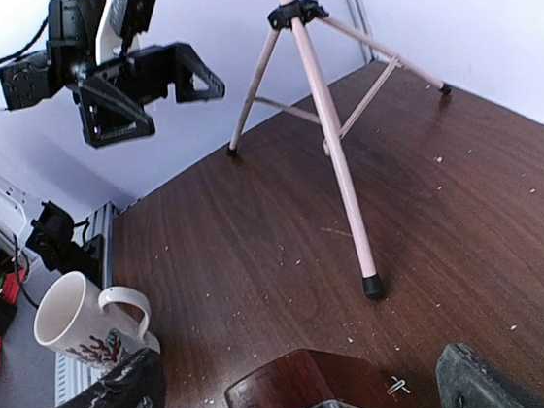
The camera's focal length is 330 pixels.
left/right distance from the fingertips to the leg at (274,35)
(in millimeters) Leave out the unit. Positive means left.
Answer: +30
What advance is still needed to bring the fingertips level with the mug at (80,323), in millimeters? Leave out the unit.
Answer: 122
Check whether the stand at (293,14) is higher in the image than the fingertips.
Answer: Yes
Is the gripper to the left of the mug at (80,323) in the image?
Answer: No
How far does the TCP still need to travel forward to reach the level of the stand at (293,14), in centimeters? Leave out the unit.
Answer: 31.7
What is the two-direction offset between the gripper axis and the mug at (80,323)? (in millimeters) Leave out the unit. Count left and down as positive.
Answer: [+211, +128]
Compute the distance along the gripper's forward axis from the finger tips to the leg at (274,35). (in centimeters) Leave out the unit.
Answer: 36.2
